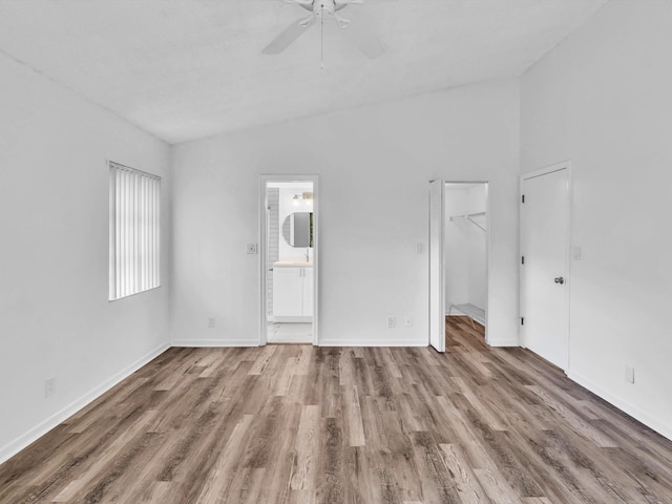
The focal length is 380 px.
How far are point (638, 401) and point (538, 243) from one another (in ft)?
6.01

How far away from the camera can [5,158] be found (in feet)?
7.36

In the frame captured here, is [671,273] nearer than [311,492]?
No

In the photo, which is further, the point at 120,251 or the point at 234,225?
the point at 234,225

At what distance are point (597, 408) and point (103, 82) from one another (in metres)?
4.41

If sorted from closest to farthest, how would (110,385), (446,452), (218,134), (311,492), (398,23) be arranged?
(311,492) → (446,452) → (398,23) → (110,385) → (218,134)

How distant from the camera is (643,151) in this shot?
9.04 ft

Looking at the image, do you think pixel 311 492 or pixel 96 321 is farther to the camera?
pixel 96 321

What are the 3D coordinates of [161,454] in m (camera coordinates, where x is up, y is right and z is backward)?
(-1.21, -1.05, -2.28)

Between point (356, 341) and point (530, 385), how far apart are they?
190 centimetres

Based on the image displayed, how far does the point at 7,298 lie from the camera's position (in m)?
2.26

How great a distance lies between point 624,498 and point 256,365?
118 inches

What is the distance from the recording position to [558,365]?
3.82 meters

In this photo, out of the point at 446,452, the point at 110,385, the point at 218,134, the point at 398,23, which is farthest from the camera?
the point at 218,134

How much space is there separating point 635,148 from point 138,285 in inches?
177

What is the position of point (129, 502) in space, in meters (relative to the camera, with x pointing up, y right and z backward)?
(-1.22, -1.00, -1.85)

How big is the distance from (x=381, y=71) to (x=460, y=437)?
3.16m

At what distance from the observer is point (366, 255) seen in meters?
4.54

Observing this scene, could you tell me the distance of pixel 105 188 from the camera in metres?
3.24

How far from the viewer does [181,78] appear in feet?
9.51

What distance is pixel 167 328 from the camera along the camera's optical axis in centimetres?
452

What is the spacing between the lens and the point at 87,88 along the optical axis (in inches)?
110

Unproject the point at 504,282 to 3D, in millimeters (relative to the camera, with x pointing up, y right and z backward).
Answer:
(-369, 2008, -4539)
